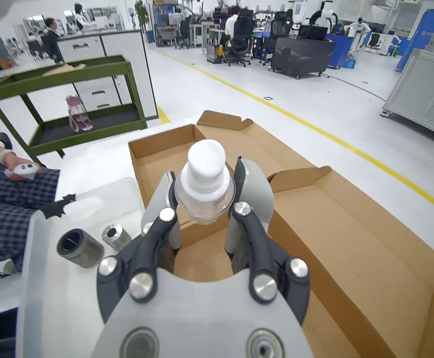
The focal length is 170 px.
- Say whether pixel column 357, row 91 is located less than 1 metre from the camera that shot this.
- Nope.
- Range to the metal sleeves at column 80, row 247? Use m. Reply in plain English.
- Somewhere near 0.27 metres.
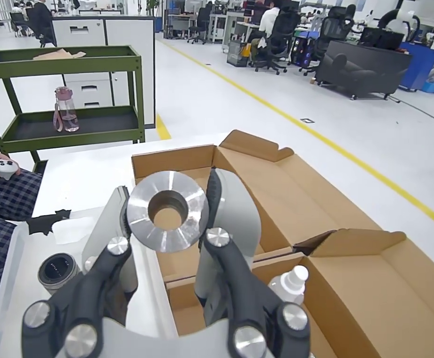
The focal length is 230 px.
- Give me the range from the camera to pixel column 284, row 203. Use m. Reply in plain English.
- Close to 0.47 metres.
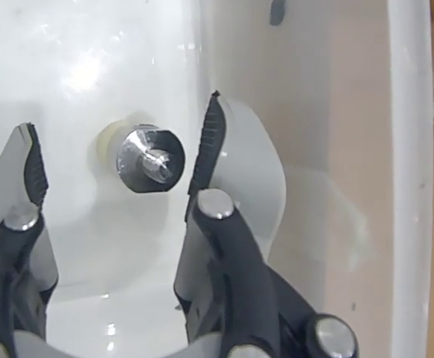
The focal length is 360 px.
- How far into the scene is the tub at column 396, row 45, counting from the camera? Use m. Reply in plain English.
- Estimated at 0.09 metres.
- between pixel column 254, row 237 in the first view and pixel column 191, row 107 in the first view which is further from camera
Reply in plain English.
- I'd go with pixel column 191, row 107 in the first view.
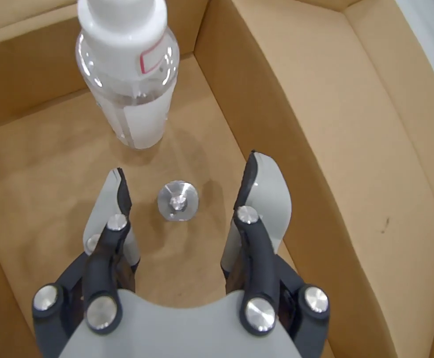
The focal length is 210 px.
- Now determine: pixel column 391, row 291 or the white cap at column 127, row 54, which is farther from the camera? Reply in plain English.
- It would be pixel column 391, row 291.
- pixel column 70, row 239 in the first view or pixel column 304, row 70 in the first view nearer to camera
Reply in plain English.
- Pretty sure it's pixel column 70, row 239 in the first view.
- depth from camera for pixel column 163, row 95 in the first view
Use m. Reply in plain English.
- Approximately 2.47 metres.
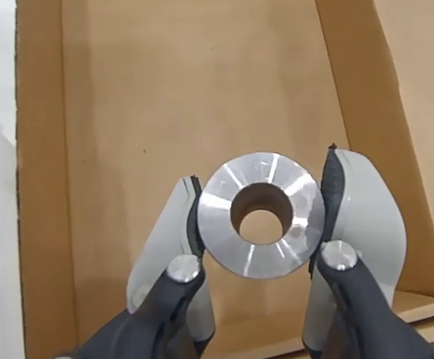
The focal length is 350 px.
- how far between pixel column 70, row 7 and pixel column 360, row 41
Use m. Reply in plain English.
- The distance is about 0.22 metres.
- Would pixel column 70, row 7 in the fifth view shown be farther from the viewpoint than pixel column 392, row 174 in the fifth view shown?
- Yep.
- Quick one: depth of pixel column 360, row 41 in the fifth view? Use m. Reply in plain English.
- The camera is 0.24 metres from pixel column 360, row 41 in the fifth view.
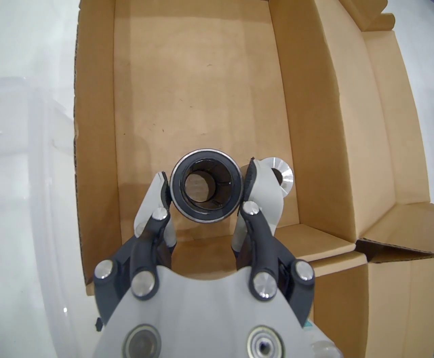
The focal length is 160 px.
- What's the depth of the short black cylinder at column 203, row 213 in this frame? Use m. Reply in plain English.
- About 0.10 metres from the camera.
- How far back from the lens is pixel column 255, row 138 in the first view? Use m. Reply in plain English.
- It's roughly 0.61 metres from the lens.
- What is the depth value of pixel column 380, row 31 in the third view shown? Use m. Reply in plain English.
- I'd estimate 0.10 metres.
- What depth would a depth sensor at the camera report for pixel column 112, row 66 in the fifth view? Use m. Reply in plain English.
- Roughly 0.27 metres from the viewpoint.
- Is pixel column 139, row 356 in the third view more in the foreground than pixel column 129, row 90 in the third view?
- Nope.
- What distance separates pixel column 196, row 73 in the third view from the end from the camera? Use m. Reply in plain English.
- Approximately 0.18 metres.
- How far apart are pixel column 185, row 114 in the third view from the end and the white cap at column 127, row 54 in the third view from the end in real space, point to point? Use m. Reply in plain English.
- approx 0.12 metres
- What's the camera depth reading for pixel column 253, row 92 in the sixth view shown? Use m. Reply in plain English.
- Close to 0.20 metres.
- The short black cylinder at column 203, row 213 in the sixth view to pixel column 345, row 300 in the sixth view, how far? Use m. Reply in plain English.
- They're about 0.19 metres apart.
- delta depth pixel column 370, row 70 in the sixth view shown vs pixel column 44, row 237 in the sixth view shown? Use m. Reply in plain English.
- Around 0.08 metres deeper.
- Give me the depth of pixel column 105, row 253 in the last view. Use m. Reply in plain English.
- I'd say 0.13 metres.
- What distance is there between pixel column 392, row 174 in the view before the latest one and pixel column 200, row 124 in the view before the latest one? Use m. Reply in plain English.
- Around 0.14 metres.
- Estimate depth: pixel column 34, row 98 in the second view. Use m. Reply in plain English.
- The camera is 2.35 metres from pixel column 34, row 98 in the second view.
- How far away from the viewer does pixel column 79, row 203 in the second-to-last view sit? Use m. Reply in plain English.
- It's about 0.24 metres away.
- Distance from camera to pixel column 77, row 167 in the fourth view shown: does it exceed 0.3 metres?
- Nope.
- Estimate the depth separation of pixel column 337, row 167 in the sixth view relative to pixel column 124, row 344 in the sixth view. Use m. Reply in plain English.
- Looks like 0.10 metres.
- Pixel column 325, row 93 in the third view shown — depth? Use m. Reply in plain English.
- 0.12 metres or so.
